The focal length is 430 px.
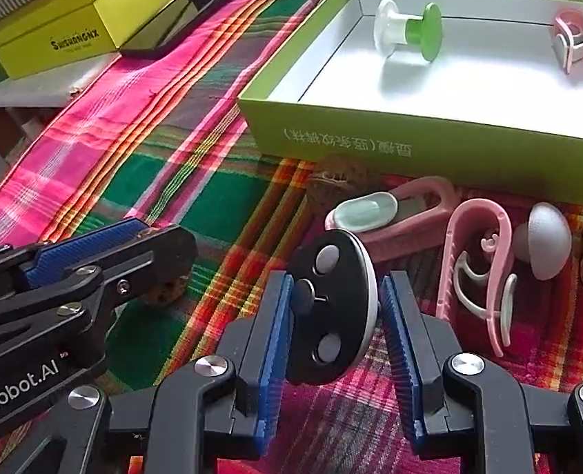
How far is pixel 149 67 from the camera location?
0.330m

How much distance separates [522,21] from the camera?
0.695ft

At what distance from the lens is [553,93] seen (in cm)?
17.5

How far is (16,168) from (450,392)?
1.228 ft

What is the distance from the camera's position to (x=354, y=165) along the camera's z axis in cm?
16.1

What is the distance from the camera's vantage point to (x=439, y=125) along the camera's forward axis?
0.468 feet

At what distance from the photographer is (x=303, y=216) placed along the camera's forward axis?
0.184 metres

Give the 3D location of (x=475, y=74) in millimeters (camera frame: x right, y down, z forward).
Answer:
(98, -85, 200)

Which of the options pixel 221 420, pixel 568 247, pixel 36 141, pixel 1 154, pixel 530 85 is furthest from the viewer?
pixel 1 154

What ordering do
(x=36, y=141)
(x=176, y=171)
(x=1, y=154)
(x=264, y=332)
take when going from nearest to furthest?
(x=264, y=332), (x=176, y=171), (x=36, y=141), (x=1, y=154)

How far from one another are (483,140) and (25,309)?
6.21 inches

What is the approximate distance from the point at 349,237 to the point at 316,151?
0.264 ft

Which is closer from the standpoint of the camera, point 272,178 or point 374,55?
point 272,178

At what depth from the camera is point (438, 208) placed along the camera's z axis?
14.1 centimetres

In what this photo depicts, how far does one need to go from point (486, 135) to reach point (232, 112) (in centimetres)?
16.1

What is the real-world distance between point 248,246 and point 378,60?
5.40 inches

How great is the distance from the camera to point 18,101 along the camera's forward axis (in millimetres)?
467

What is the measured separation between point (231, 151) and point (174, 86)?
0.109 m

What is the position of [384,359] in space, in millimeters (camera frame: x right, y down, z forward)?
(30, 42, 137)

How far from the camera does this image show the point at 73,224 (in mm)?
238

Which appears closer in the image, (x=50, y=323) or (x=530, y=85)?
(x=50, y=323)

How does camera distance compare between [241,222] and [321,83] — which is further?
[321,83]

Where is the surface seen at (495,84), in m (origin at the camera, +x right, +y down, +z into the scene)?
(0.105, -0.077, 0.191)
